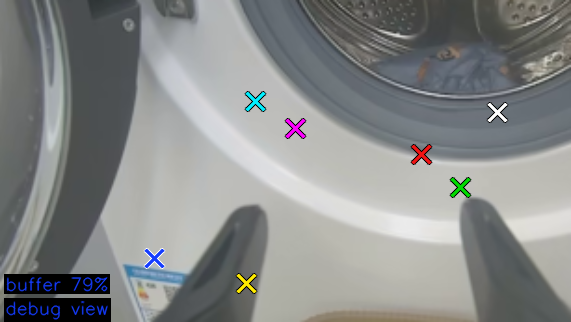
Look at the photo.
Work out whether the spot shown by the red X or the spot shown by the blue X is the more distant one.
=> The spot shown by the blue X.
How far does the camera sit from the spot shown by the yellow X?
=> 96 millimetres.
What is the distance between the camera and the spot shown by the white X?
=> 354 millimetres.
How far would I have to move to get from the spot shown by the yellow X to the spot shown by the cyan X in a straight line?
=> 291 millimetres.
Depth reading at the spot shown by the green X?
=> 381 millimetres.
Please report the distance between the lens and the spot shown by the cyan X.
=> 378 millimetres.
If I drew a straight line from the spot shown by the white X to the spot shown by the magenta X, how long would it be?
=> 157 millimetres.
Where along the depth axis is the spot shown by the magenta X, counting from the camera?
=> 386 millimetres.
